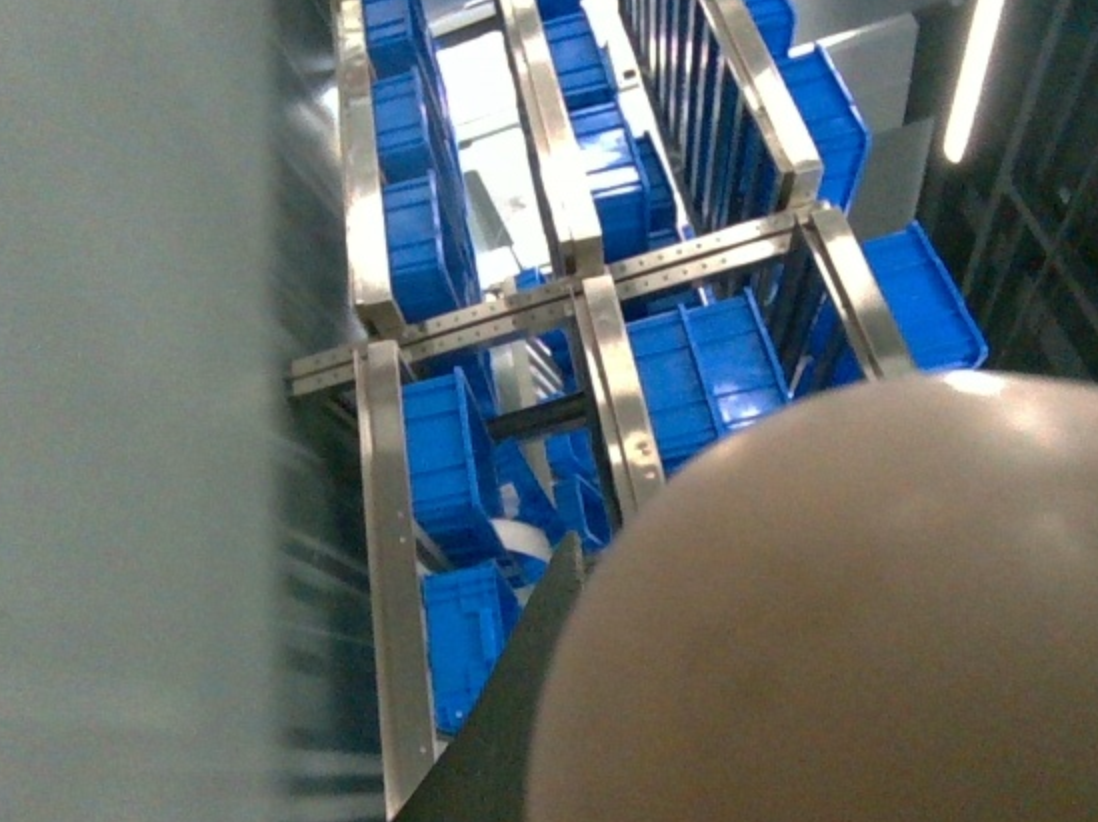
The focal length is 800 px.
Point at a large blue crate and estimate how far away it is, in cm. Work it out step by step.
Location: (711, 371)
Endpoints: (647, 399), (777, 359)
Size in pixels = √((777 − 647)² + (399 − 359)²) = 136 px
Physical size ≈ 30.6 cm
Distance = focal length × physical size ÷ size in pixels = 800 × 30.6 ÷ 136 = 180.0 cm
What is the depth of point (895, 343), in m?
1.703
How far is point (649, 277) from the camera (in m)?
2.052
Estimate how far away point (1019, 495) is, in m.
0.065
